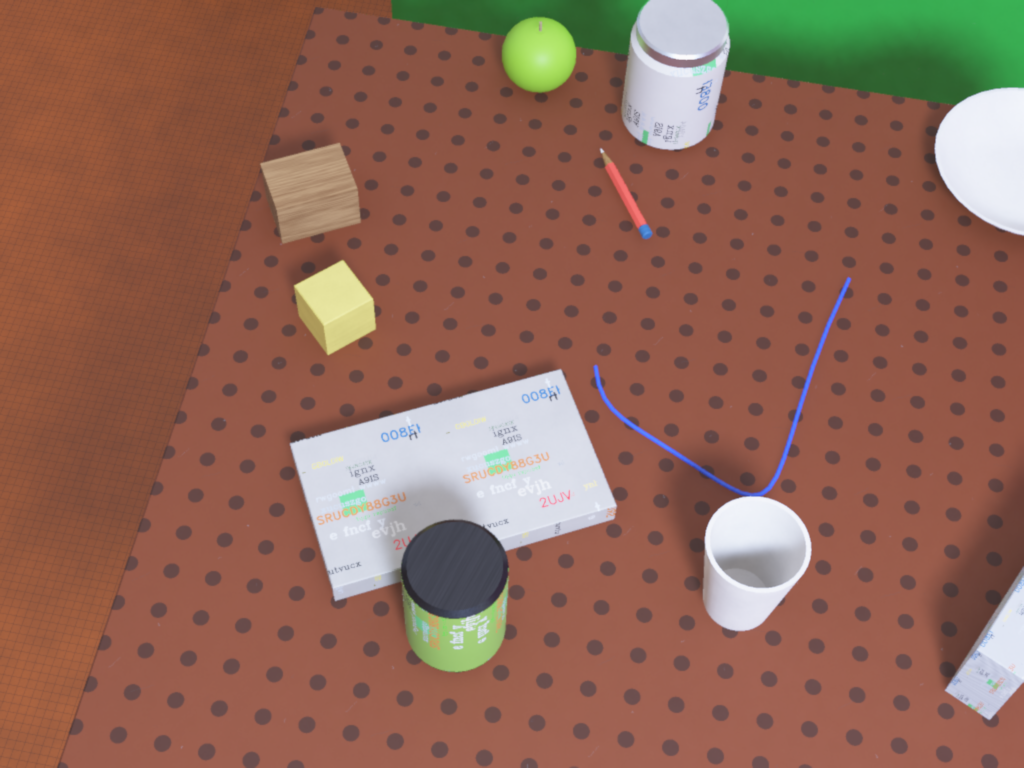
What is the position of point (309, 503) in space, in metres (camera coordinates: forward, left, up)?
(1.171, 0.153, -0.091)

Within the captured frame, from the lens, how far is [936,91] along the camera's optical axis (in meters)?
1.859

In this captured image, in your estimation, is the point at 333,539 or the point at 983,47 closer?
the point at 333,539

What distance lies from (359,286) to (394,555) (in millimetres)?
231

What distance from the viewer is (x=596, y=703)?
3.681 feet

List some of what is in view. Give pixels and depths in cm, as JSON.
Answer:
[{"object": "cube", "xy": [335, 307], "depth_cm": 123.7}, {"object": "cup", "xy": [753, 559], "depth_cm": 116.1}]

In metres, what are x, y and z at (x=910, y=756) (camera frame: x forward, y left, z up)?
(1.108, -0.286, -0.267)

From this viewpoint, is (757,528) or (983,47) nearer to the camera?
(757,528)

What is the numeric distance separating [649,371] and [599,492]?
0.442 ft

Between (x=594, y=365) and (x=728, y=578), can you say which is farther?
(x=594, y=365)

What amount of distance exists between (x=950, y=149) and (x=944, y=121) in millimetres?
25

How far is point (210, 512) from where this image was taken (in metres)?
1.192

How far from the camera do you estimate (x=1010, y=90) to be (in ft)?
4.578

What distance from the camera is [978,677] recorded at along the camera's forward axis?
108.9 cm

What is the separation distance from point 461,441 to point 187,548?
0.735 ft

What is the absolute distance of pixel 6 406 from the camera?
2309mm

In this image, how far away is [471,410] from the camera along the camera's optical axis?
121.7cm

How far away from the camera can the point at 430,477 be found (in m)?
1.185
